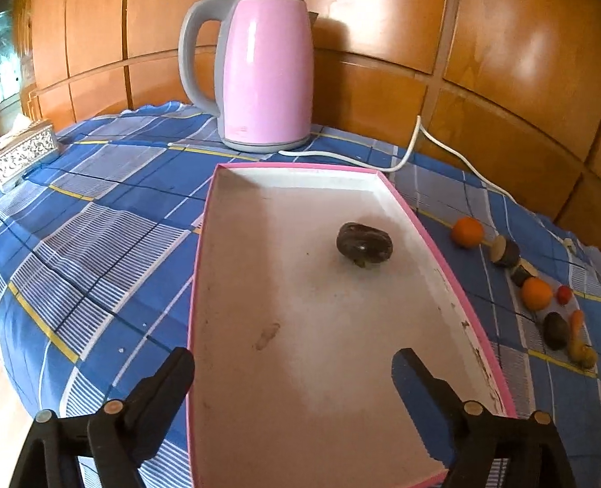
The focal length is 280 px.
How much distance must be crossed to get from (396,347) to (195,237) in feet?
0.630

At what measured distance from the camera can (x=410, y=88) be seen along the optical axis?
419 mm

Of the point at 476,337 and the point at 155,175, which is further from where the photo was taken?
the point at 155,175

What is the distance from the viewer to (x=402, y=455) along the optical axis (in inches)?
4.55

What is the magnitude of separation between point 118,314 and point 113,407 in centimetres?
13.2

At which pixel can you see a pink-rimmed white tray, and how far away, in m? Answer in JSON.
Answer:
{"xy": [444, 270], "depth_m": 0.200}

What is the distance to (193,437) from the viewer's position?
9.8 cm

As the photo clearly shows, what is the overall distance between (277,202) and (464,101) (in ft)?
1.353

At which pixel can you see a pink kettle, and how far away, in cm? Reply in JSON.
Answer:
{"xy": [266, 74], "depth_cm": 30.9}

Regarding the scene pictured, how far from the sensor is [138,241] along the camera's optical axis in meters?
0.228

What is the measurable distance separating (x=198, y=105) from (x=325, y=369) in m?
0.369

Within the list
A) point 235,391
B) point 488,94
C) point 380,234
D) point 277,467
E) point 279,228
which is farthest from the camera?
point 488,94

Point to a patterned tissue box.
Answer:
(22, 156)

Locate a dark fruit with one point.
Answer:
[556, 330]

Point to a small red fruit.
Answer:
(565, 295)

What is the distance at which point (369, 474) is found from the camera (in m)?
0.107

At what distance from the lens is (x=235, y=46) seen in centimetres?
28.4

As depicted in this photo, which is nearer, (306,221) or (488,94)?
(306,221)

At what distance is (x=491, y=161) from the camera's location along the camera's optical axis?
433 mm

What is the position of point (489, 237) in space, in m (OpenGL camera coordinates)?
(0.259, 0.016, -0.312)

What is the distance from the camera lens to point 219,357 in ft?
0.504

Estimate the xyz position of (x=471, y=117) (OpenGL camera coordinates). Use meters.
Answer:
(0.318, 0.247, -0.402)
